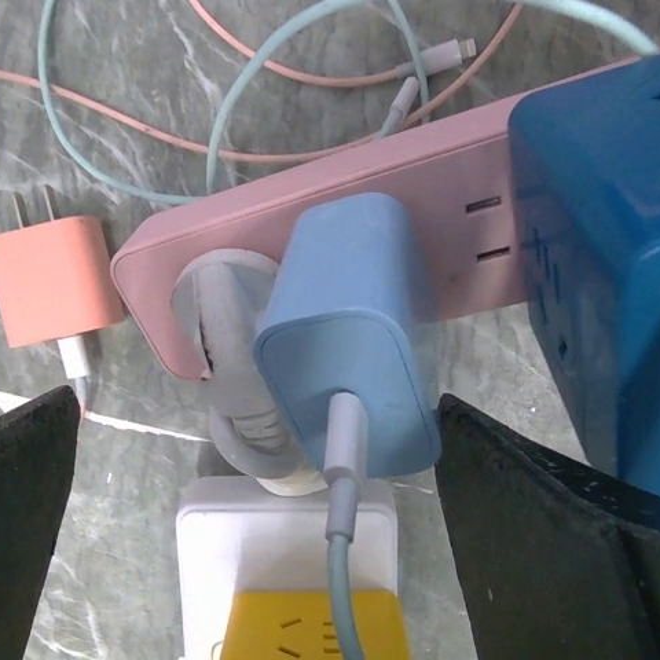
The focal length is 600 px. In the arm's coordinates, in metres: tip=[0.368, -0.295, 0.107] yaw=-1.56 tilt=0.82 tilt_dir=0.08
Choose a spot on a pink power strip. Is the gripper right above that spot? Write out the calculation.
Pink power strip: at (437, 165)
Spot straight below the gripper: (256, 403)
Error right in the image: about 0.041 m
Error up in the image: about 0.055 m
Image right, in the arm's axes = (cos(yaw), sin(yaw)) = (cos(-1.56), sin(-1.56)) = (0.011, -1.000)
Image up, in the arm's axes = (-sin(yaw), cos(yaw)) = (1.000, 0.011)
Move = error right * image right + error up * image up = 0.041 * (0.011, -1.000) + 0.055 * (1.000, 0.011) = (0.055, -0.040) m
Goal = tip + move = (0.368, -0.295) + (0.055, -0.040) = (0.423, -0.335) m
Distance to move = sqrt(0.055^2 + (-0.040)^2) = 0.068 m
Lined up (within 0.02 m)? 0.068 >= 0.02, so no
